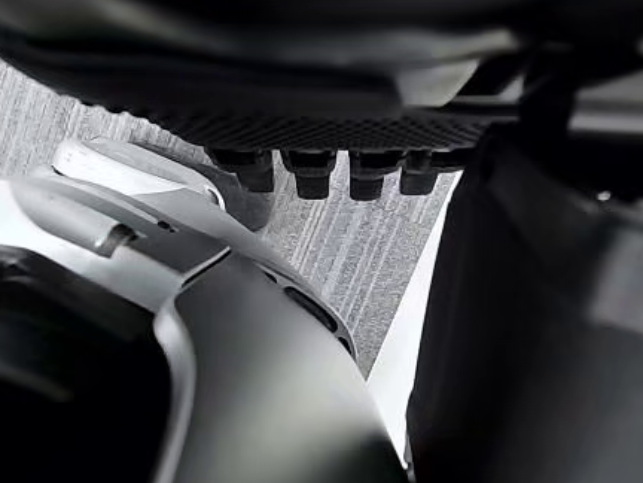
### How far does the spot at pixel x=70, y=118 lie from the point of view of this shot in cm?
56.1

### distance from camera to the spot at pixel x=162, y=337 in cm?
8.5

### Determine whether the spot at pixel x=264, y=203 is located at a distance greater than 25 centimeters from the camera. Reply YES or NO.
YES

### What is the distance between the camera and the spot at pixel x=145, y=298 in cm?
10.1

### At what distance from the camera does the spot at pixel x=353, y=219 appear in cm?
60.9

